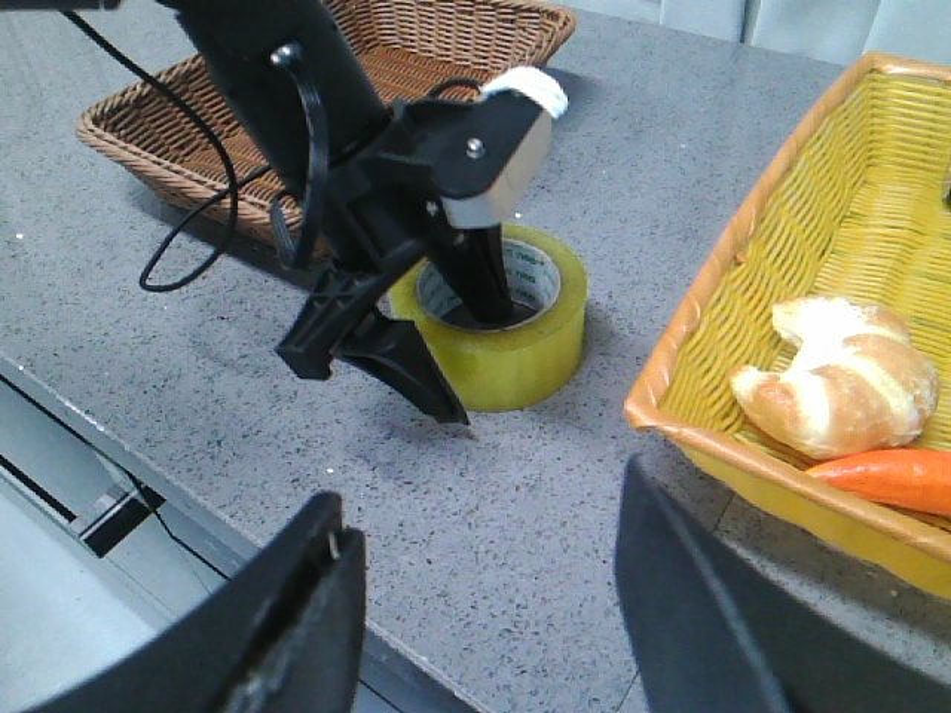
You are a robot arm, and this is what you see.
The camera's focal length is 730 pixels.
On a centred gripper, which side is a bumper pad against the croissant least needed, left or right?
left

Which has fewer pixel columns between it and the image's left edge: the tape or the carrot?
the tape

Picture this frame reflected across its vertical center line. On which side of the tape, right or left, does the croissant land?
left

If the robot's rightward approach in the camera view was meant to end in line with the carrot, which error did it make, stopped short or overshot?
stopped short

